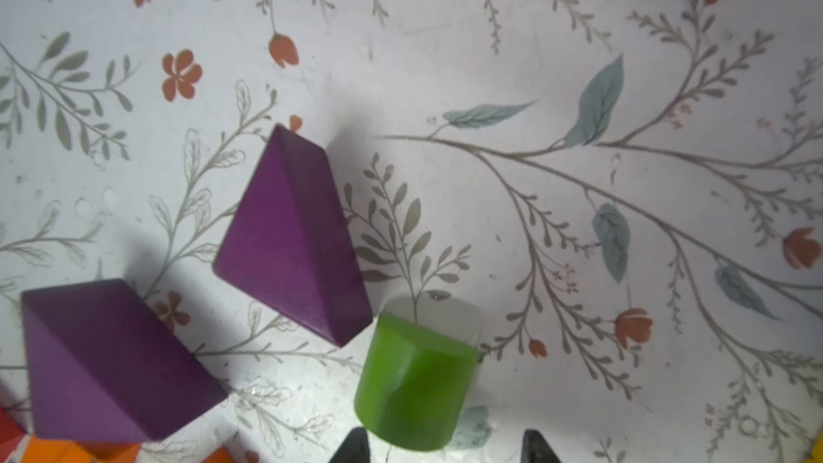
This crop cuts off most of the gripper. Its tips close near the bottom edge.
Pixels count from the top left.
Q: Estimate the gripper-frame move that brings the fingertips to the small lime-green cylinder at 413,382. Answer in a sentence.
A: I'd say 1.0 cm to the left, 1.4 cm up and 1.1 cm forward.
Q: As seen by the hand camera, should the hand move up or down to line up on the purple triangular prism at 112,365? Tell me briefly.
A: The gripper should go up.
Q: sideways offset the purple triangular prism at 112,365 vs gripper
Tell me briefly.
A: About 10.4 cm to the left, I think.
